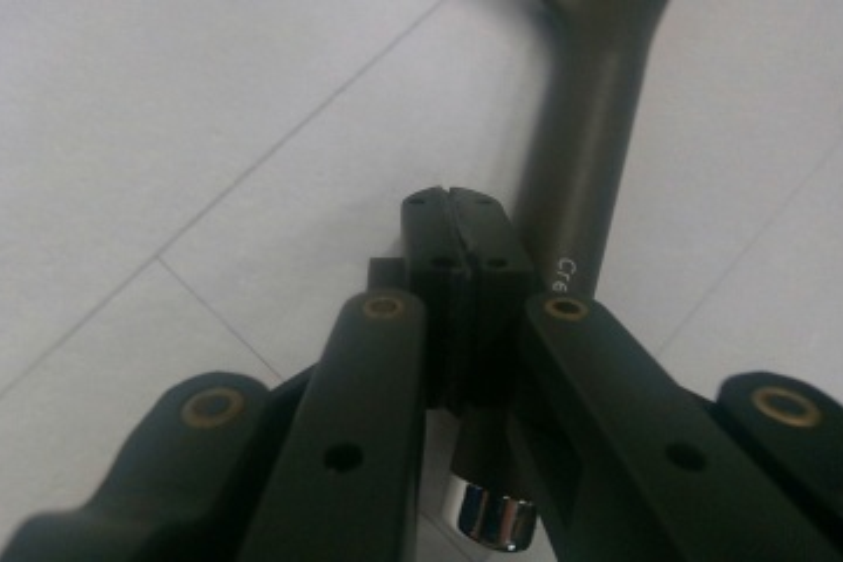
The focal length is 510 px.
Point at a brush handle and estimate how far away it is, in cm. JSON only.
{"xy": [588, 176], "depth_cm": 10.3}
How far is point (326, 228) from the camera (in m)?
0.106
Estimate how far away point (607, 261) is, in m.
0.117
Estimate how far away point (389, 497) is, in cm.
4.8
